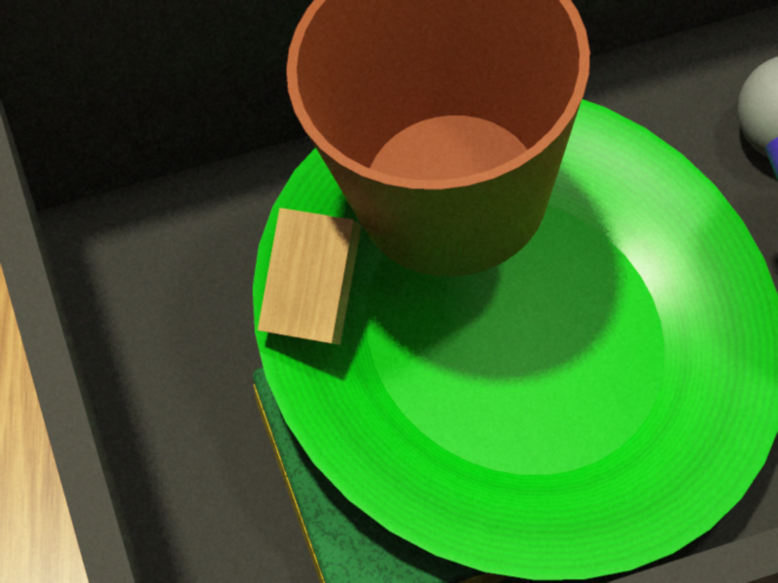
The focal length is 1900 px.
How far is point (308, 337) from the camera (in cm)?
61.1
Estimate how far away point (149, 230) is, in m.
0.700
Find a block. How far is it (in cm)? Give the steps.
Position in the image: (309, 276)
Endpoints: (298, 337), (320, 215)
Size in pixels = √((320 − 298)² + (337 − 215)²) = 124 px
True size ≈ 4.0 cm
Depth = focal length × true size ÷ size in pixels = 1900 × 4.0 ÷ 124 = 61.3 cm
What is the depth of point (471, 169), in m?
0.637
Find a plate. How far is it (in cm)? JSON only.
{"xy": [548, 370], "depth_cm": 65.5}
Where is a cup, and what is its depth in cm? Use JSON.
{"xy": [442, 119], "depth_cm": 64.8}
